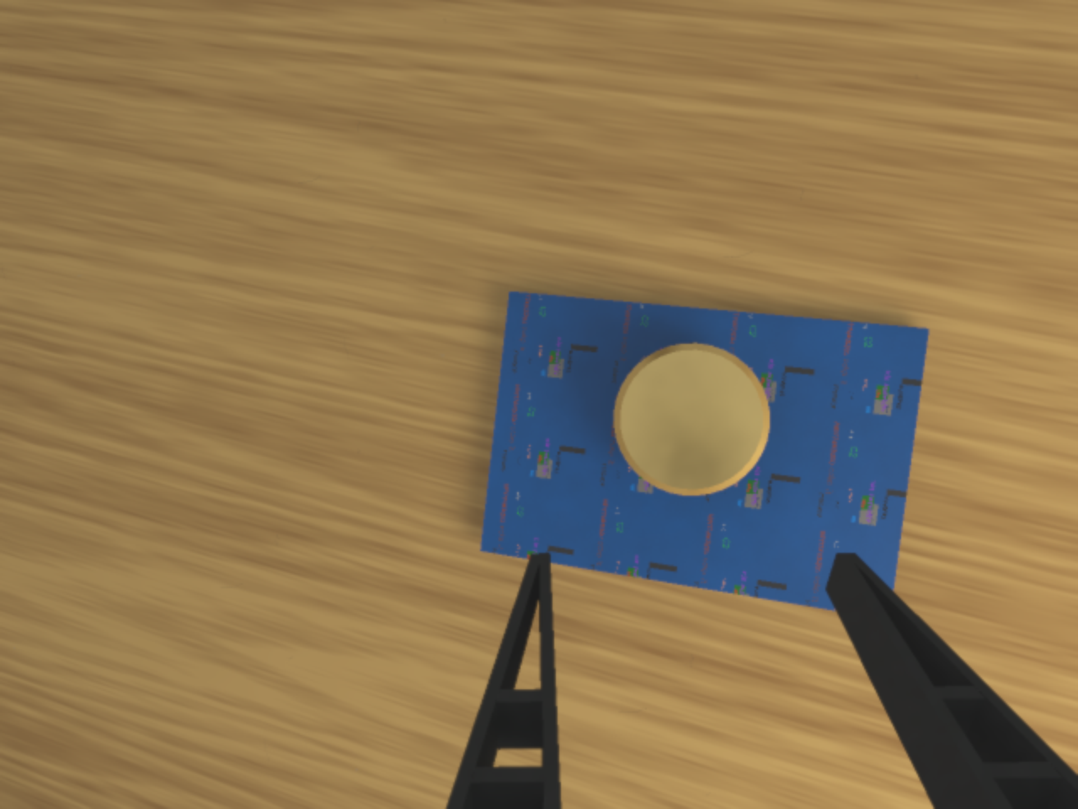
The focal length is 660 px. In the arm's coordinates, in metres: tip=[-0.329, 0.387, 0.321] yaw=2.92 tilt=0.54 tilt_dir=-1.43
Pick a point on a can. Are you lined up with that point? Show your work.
Can: pixel (691, 418)
Going straight down, the gripper lands at: (675, 446)
Gap right in the image ≈ 0.009 m
Gap up in the image ≈ 0.015 m
Image right, in the arm's axes = (cos(yaw), sin(yaw)) = (cos(2.92), sin(2.92)) = (-0.976, 0.220)
Image up, in the arm's axes = (-sin(yaw), cos(yaw)) = (-0.220, -0.976)
Move = gap right * image right + gap up * image up = 0.009 * (-0.976, 0.220) + 0.015 * (-0.220, -0.976) = (-0.012, -0.013) m
Goal = tip + move = (-0.329, 0.387) + (-0.012, -0.013) = (-0.341, 0.374) m
Length of the move = sqrt((-0.012)^2 + (-0.013)^2) = 0.018 m
Lined up (within 0.02 m)? 0.018 < 0.02, so yes
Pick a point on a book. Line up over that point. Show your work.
Book: pixel (745, 528)
Going straight down, the gripper lands at: (675, 446)
Gap right in the image ≈ 0.041 m
Gap up in the image ≈ -0.051 m
Image right, in the arm's axes = (cos(yaw), sin(yaw)) = (cos(2.92), sin(2.92)) = (-0.976, 0.220)
Image up, in the arm's axes = (-sin(yaw), cos(yaw)) = (-0.220, -0.976)
Move = gap right * image right + gap up * image up = 0.041 * (-0.976, 0.220) + (-0.051) * (-0.220, -0.976) = (-0.029, 0.059) m
Goal = tip + move = (-0.329, 0.387) + (-0.029, 0.059) = (-0.358, 0.446) m
Length of the move = sqrt((-0.029)^2 + 0.059^2) = 0.066 m
Lined up before moving (within 0.02 m)? 0.066 >= 0.02, so no
